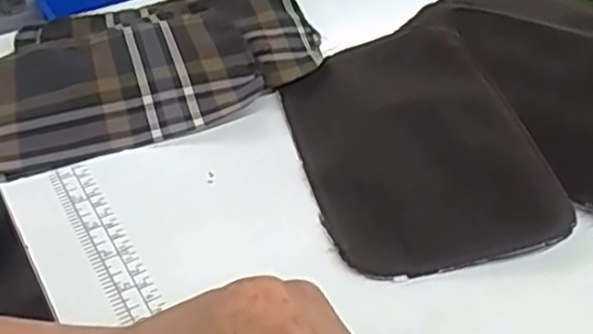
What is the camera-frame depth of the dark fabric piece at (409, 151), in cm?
42.7
